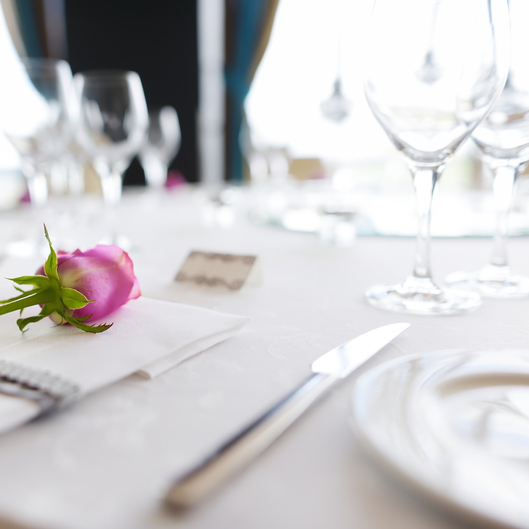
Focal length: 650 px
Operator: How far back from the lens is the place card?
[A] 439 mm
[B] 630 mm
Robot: B
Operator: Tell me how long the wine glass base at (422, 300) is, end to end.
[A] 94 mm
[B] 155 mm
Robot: A
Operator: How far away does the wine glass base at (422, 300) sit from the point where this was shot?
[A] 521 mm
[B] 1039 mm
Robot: A
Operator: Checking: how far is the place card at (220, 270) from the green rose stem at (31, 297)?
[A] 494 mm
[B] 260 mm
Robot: B
